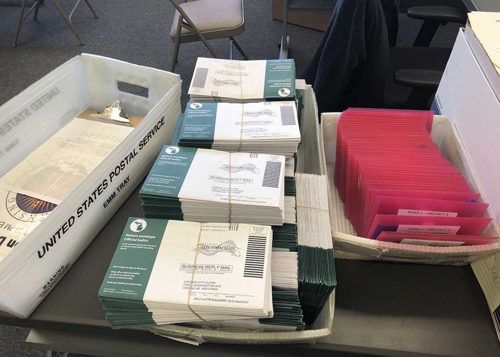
1. The black chair armrest near column 438, row 13 vs the green and white envelope near column 188, row 273, which is nearer the lens? Answer in a sentence.
The green and white envelope is the nearer one.
2. Now find how far the spot at column 300, row 22 is from the metal clipboard clip near column 112, row 115. Roughly is fine. Tell me briefly.
Looks like 1659 mm.
3. Estimate the distance from the camera to the metal clipboard clip near column 112, row 115. Roughly is fine. Tell me briefly.
Maybe 1090 mm.
4. Check whether the distance from the camera to the chair leg near column 176, row 45 is below 3000 mm. Answer yes or no.
yes
5. Pick the farther one: the spot at column 360, row 83 or the rubber band around envelopes near column 193, row 274. Answer in a sentence.
The spot at column 360, row 83, it's more distant.
